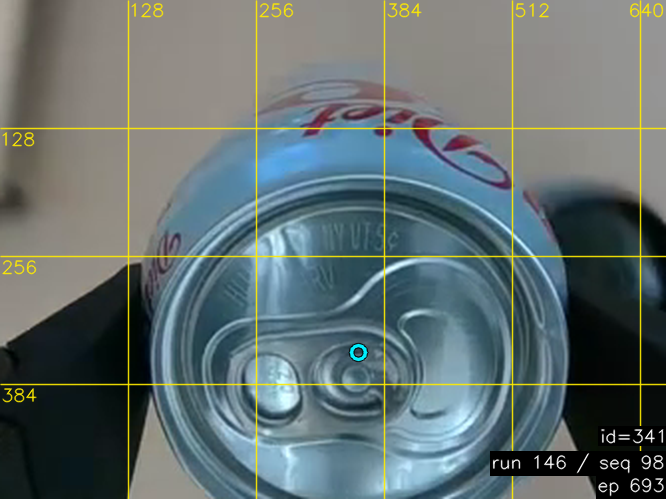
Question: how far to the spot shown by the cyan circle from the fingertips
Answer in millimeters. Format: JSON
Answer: {"answer_mm": 33}

